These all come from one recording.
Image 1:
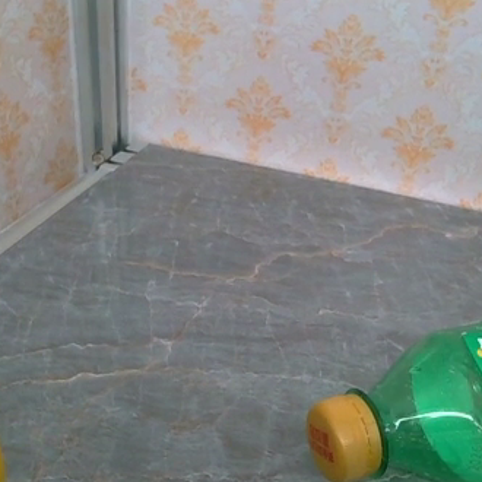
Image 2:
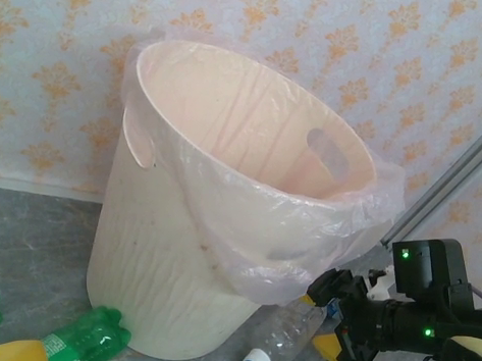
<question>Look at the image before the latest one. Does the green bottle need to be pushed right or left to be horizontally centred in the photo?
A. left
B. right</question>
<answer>A. left</answer>
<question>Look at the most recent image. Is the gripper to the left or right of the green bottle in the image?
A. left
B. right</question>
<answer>B. right</answer>
